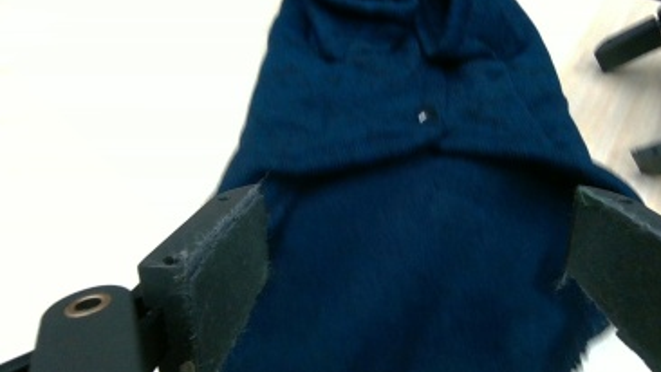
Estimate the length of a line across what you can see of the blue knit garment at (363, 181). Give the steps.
Actual span ~ 20.3 cm
Endpoints: (222, 180), (621, 183)
Span in the image = sqrt((621 - 222)**2 + (183 - 180)**2) = 399 px
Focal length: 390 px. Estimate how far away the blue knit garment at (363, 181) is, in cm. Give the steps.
Depth = focal length * actual span / span in the image = 390 * 20.3 / 399 = 19.8 cm
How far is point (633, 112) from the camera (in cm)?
27.1
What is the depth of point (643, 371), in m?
0.173
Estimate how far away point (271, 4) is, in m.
0.315
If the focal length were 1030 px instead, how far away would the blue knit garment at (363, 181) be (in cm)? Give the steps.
Depth = focal length * actual span / span in the image = 1030 * 20.3 / 399 = 52.4 cm
